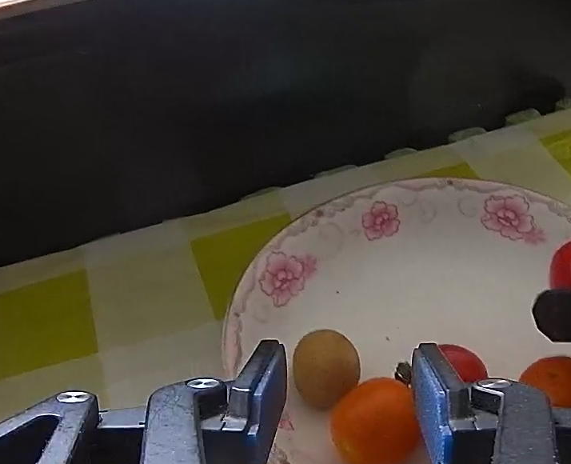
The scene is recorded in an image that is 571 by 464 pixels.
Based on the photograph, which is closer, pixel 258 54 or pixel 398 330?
pixel 398 330

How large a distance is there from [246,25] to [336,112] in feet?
0.258

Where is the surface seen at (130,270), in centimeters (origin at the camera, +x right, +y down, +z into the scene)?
(-8.0, 2.0, 30.2)

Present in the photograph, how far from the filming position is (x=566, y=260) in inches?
7.67

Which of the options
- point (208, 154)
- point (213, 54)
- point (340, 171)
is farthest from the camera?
point (340, 171)

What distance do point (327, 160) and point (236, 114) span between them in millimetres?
68

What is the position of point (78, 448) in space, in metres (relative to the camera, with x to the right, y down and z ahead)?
(-0.032, 0.033, 0.084)

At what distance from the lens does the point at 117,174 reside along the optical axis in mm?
300

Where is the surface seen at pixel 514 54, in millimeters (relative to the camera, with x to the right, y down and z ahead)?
(144, -114, 350)

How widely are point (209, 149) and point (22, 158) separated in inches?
3.85

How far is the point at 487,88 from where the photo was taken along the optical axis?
14.09 inches

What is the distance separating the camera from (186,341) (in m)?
0.266

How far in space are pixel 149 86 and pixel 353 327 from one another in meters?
0.147

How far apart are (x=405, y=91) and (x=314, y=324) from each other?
6.19 inches

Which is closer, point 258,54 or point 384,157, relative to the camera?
point 258,54

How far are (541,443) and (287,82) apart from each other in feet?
0.832

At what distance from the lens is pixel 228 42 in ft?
0.907

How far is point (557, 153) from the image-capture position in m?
0.347

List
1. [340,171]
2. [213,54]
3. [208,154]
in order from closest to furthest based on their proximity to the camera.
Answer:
1. [213,54]
2. [208,154]
3. [340,171]

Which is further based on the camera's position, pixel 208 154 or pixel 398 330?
pixel 208 154

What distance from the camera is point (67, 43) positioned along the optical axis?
0.245 meters

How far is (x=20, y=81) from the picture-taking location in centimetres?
24.7

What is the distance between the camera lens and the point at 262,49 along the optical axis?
0.286m
